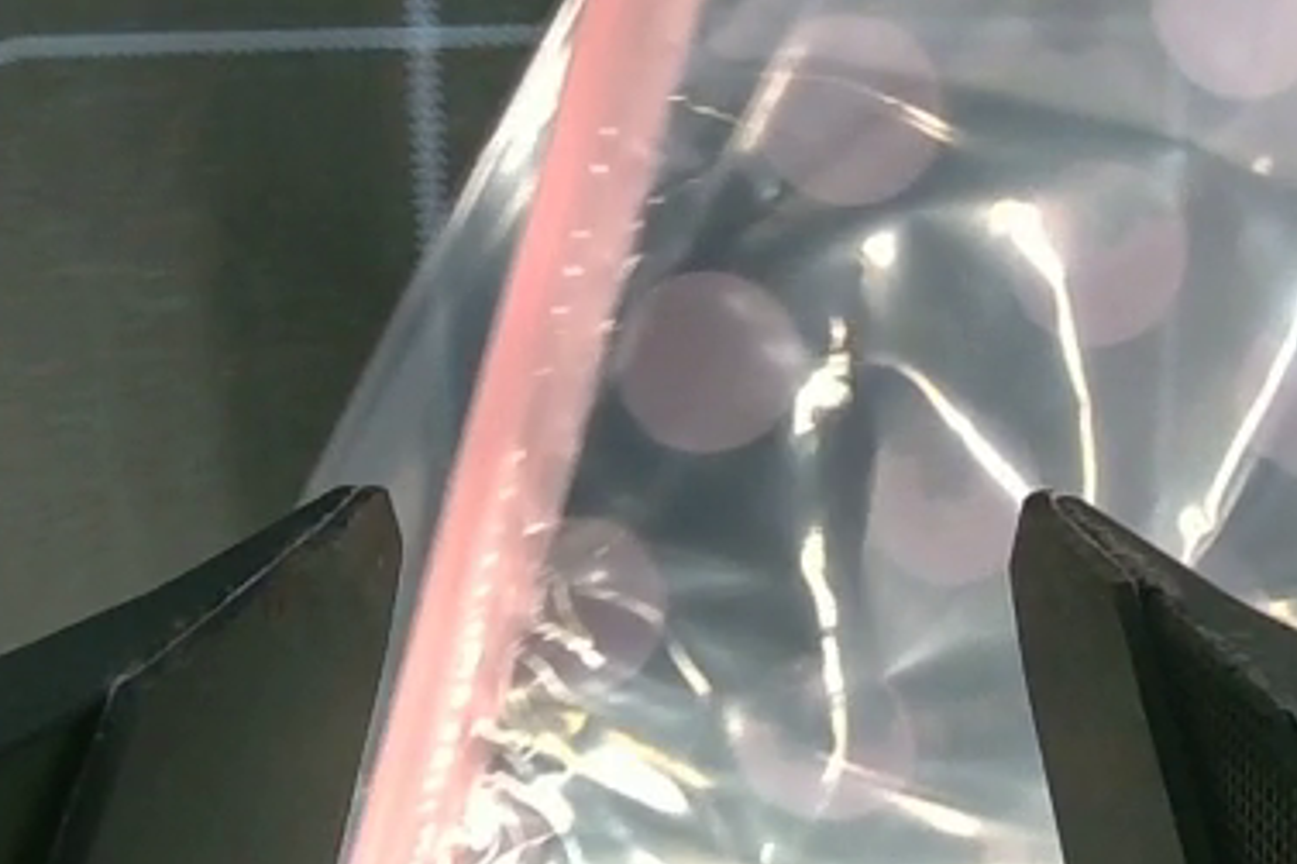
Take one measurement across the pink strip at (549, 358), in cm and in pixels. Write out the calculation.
Actual size ~ 1.5 cm
Edge pixels: (490, 342), (599, 373)
Size in pixels = sqrt((599 - 490)**2 + (373 - 342)**2) = 113 px
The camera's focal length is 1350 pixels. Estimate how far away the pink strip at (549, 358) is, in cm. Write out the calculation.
Depth = focal length * actual size / size in pixels = 1350 * 1.5 / 113 = 17.9 cm
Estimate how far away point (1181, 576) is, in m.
0.119
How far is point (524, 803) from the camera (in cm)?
19.6
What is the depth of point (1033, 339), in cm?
19.1
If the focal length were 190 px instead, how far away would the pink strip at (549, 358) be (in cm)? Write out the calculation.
Depth = focal length * actual size / size in pixels = 190 * 1.5 / 113 = 2.5 cm
